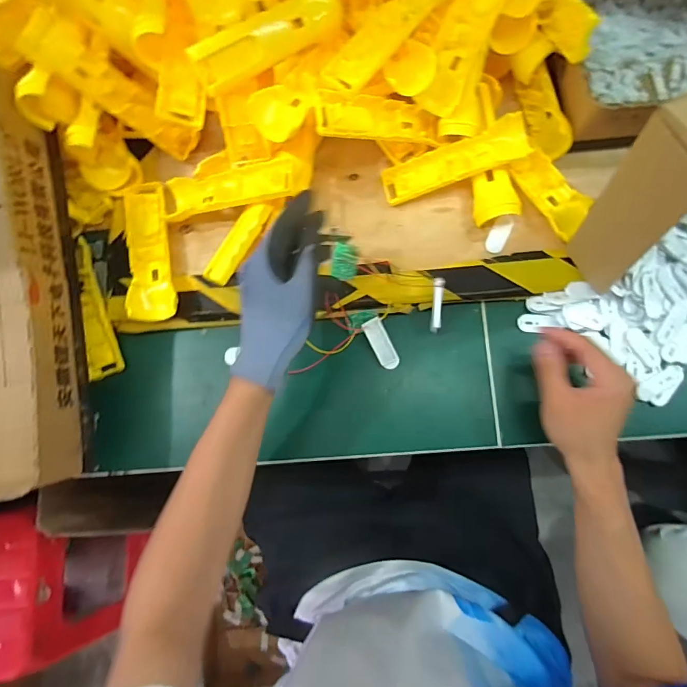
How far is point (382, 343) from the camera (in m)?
0.450
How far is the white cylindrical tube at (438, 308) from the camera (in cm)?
44.0
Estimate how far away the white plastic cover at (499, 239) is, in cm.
46.6
